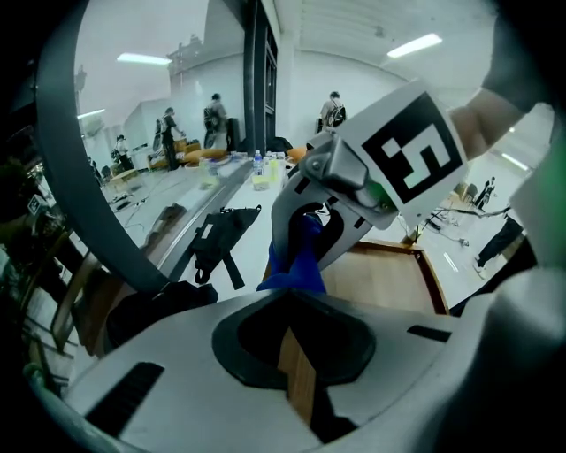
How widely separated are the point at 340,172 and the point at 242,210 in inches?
25.16

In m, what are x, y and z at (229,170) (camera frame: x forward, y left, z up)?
(1.169, 0.544, 0.514)

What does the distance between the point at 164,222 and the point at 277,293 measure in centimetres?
77.5

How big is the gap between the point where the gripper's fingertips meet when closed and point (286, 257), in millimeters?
39

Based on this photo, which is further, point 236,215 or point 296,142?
point 296,142

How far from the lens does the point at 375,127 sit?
0.06 metres

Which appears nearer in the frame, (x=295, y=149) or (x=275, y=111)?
(x=295, y=149)

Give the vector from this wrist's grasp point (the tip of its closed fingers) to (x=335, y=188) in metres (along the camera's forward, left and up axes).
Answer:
(-0.007, -0.032, 0.083)

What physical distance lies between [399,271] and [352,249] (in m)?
0.10

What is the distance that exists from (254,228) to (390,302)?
59.5cm

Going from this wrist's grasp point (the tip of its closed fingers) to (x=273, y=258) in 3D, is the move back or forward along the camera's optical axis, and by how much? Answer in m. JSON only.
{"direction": "forward", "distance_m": 0.046}

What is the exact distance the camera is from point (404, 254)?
20.7 centimetres

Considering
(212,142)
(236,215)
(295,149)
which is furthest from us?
(212,142)

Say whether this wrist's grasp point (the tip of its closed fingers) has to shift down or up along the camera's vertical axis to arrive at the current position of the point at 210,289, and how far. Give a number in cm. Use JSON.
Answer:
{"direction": "down", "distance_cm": 15.6}

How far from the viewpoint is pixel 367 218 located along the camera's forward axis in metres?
0.11

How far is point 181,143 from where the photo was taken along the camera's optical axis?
2871 millimetres

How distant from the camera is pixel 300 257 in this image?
0.13 meters

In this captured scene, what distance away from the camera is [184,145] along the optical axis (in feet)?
9.46

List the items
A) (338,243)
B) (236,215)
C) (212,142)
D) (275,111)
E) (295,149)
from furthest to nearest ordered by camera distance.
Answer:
(212,142) → (275,111) → (295,149) → (236,215) → (338,243)

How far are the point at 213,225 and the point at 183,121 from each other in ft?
14.35

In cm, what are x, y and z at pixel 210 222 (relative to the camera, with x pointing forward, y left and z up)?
(53.4, 33.2, 0.7)

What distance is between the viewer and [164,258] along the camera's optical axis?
40.6cm

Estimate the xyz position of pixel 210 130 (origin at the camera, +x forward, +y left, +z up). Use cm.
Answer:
(233.2, 164.8, 204.3)

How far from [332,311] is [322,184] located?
91mm

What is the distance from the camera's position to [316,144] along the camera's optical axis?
10.2 cm

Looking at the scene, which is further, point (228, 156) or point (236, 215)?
point (228, 156)

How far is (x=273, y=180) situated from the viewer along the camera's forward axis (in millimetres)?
1074
